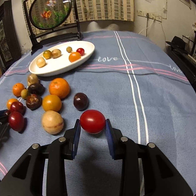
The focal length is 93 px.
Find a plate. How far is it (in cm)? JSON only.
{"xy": [58, 71], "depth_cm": 22.3}
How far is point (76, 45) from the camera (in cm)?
36.1
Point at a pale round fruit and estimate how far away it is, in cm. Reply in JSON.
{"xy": [52, 122], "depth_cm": 12.4}
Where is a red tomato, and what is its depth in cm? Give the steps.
Position in the image: (92, 121)
Endpoints: (79, 121), (105, 121)
Apparent size = 105 - 79 = 26 px
Real size: about 3.2 cm
Distance from the camera = focal length * real size / apparent size = 93 * 3.2 / 26 = 11.4 cm
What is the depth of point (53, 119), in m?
0.126
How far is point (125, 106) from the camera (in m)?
0.166
